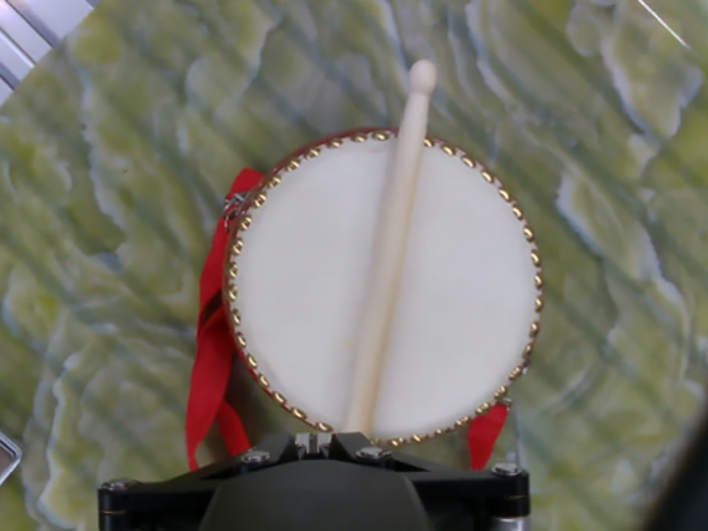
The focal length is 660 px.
What's the 3D distance the spot at pixel (615, 300) to the spot at pixel (195, 167)? Reply in plain English.
Straight-line distance, the spot at pixel (615, 300) to the spot at pixel (195, 167): 29.7 cm.

For this image, is the spot at pixel (550, 509) less than 80 cm away from the camera? (Y/N)
Y

Camera-to-spot at pixel (477, 428) range? Use a full sentence.
The camera depth at the spot at pixel (477, 428) is 45.2 cm.

how far away is the spot at pixel (195, 167) from the camera in this shot
Use a full sentence.
The spot at pixel (195, 167) lies at roughly 44.8 cm from the camera.

